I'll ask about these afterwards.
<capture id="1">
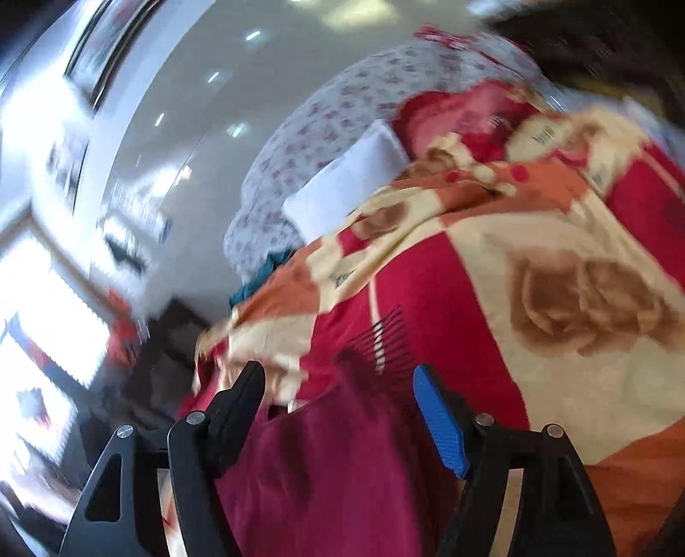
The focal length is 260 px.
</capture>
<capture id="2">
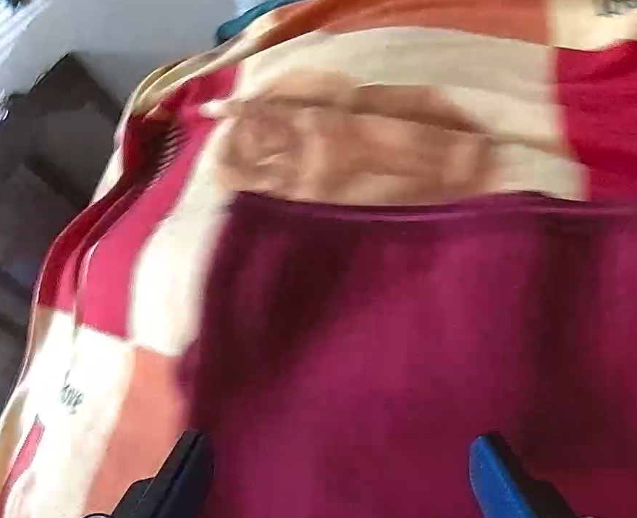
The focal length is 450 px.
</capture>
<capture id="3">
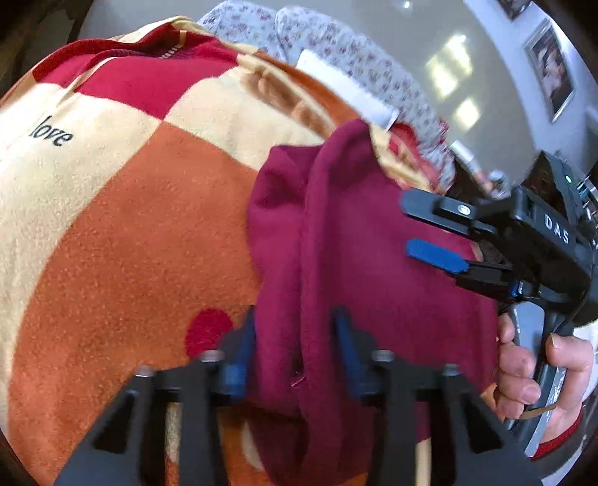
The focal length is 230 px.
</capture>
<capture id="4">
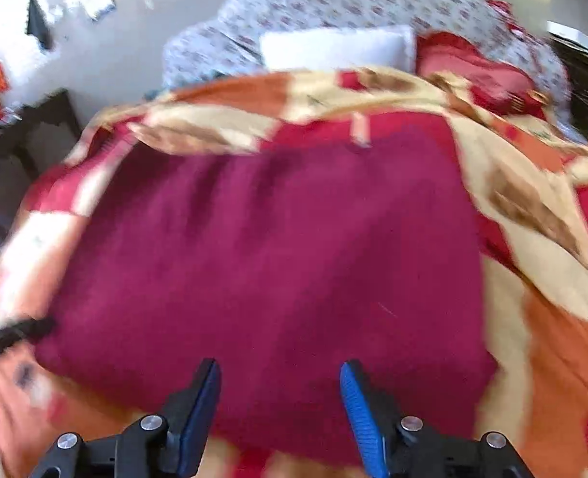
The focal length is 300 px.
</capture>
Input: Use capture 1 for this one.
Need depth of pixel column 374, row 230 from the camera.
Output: 39.3 cm
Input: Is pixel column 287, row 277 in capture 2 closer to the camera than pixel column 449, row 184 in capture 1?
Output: yes
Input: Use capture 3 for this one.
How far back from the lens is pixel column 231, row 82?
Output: 18.7 cm
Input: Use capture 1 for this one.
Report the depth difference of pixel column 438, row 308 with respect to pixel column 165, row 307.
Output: -136.6 cm
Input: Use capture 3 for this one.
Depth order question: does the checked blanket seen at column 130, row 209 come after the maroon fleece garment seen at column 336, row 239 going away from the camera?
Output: no
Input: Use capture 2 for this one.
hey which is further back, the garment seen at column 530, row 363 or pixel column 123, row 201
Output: pixel column 123, row 201
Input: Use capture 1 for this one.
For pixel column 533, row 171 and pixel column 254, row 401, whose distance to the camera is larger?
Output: pixel column 533, row 171
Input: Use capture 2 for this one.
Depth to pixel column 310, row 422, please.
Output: 14.7 cm
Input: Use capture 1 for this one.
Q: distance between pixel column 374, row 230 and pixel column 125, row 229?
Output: 180.1 cm
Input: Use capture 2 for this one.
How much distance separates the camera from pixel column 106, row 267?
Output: 31.7 cm
